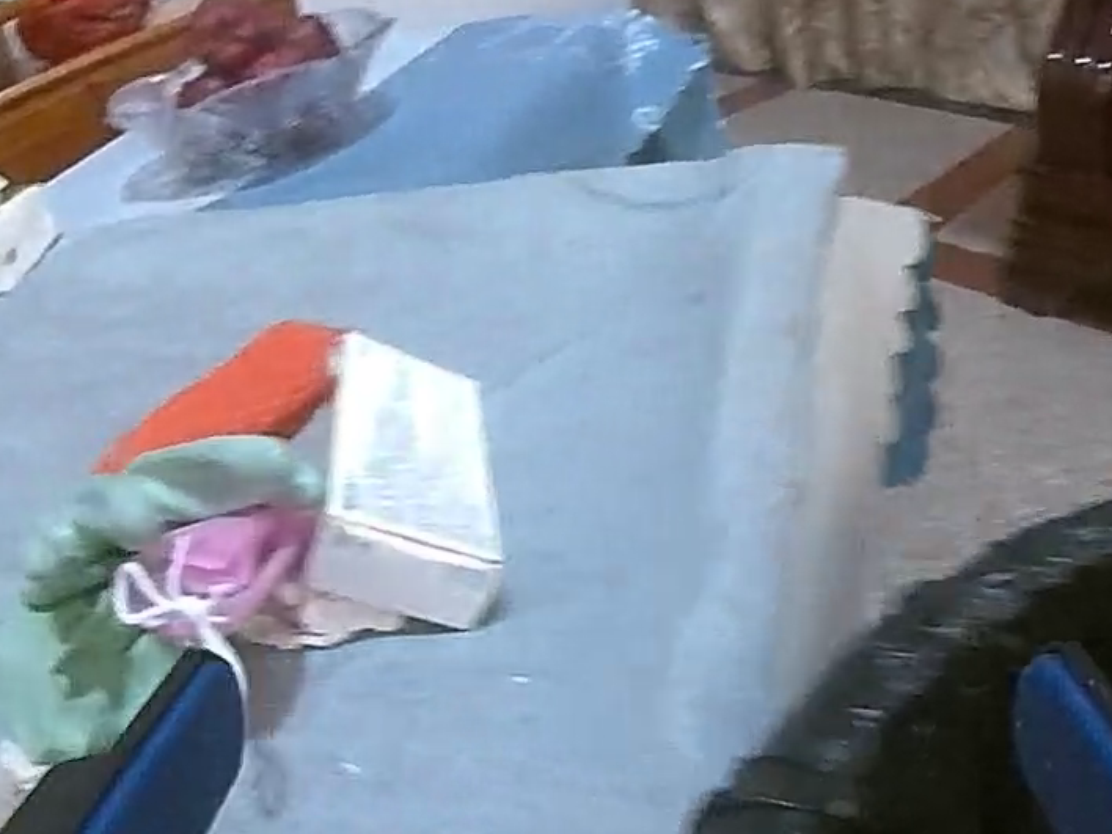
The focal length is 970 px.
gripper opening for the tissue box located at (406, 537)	5.5 cm.
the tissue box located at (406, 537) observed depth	28.0 cm.
